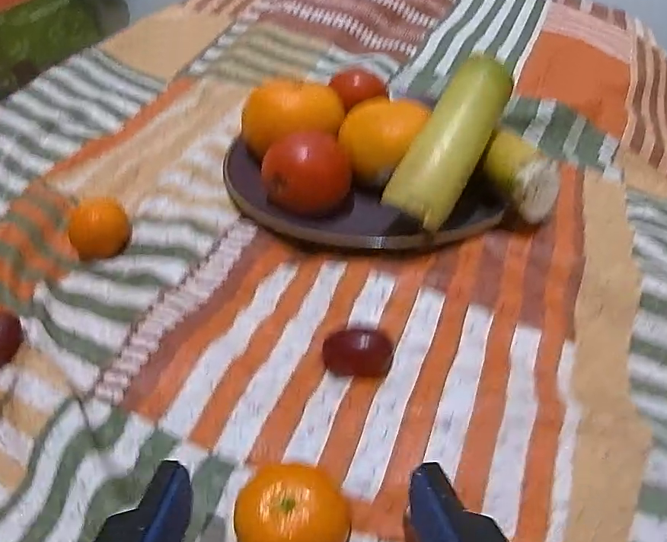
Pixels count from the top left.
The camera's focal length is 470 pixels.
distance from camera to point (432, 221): 8.8 inches
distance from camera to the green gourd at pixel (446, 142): 9.0 inches
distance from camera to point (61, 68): 15.2 inches
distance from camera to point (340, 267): 8.9 inches
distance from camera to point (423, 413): 6.5 inches
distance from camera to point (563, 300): 8.4 inches
